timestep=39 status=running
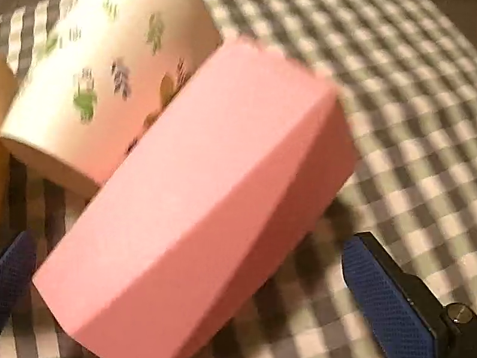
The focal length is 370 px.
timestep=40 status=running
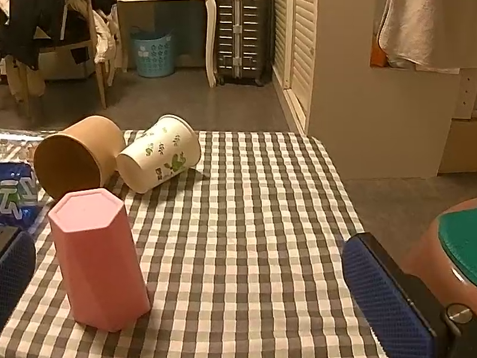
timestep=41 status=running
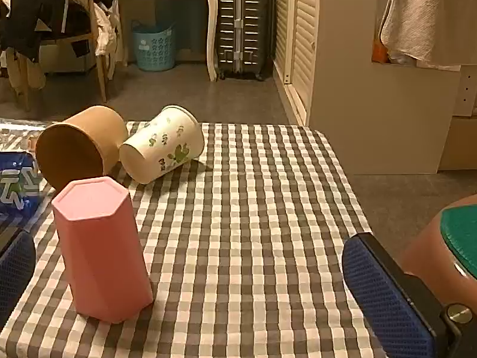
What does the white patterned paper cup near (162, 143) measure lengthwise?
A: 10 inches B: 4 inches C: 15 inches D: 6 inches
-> B
